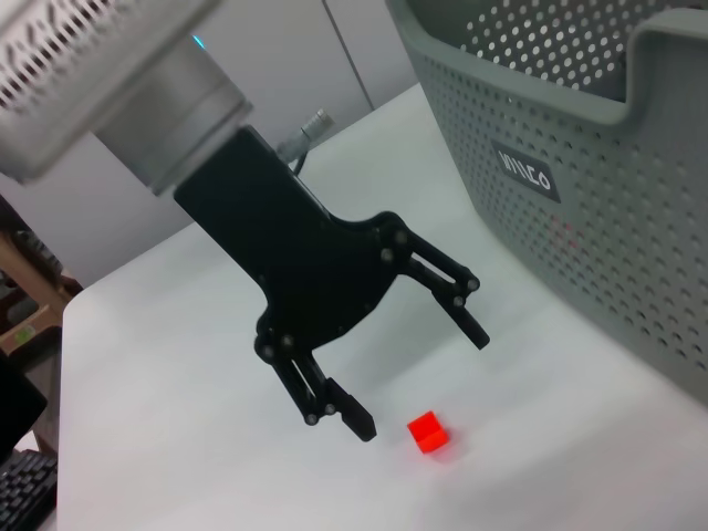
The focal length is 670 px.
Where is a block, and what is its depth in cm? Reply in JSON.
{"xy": [428, 433], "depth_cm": 34.0}
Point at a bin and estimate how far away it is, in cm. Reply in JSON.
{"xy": [620, 188], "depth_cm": 24.8}
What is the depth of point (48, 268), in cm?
235.6
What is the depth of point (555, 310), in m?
0.38
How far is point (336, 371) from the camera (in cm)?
42.6
